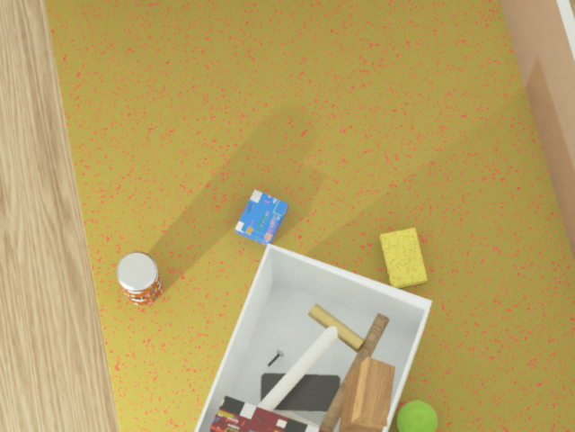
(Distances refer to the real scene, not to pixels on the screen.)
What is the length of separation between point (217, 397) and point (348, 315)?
325 millimetres

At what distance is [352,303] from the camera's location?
8.904 ft

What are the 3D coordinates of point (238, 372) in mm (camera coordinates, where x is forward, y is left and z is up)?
(2720, 90, -287)

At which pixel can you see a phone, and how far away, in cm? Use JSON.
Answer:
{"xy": [304, 392], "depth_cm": 263.9}

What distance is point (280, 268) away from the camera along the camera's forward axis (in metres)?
2.670

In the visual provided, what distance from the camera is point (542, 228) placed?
9.193 feet

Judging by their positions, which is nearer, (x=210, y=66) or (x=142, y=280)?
(x=142, y=280)

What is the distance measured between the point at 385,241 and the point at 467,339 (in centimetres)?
23.7

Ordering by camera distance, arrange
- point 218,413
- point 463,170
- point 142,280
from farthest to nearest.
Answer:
point 463,170
point 142,280
point 218,413

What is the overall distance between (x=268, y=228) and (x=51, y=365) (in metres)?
0.902

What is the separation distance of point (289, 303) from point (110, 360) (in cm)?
34.9

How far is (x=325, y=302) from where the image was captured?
275.9cm

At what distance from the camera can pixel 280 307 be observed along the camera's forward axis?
2.758 metres

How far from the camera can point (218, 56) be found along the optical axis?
292.5cm

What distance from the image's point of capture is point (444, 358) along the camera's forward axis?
2.725 meters

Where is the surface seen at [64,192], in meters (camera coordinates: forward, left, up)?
(3.583, 0.542, 0.058)

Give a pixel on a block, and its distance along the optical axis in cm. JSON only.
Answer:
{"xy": [367, 397], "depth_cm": 247.5}

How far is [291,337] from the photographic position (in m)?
2.739

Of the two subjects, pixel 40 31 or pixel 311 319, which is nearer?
pixel 311 319
